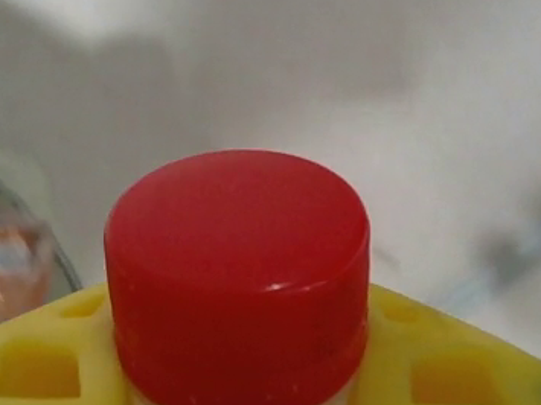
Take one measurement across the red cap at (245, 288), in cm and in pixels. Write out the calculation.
True size ≈ 2.9 cm
Opposite edges: (110, 288), (368, 288)
Apparent size = 368 − 110 = 258 px
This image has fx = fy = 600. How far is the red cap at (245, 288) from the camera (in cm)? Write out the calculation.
Distance from the camera = focal length × true size / apparent size = 600 × 2.9 / 258 = 6.7 cm
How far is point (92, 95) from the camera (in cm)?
61.5
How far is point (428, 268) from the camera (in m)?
0.911
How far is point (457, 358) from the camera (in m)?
0.067
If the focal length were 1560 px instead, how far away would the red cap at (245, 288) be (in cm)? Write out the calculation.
Distance from the camera = focal length × true size / apparent size = 1560 × 2.9 / 258 = 17.5 cm
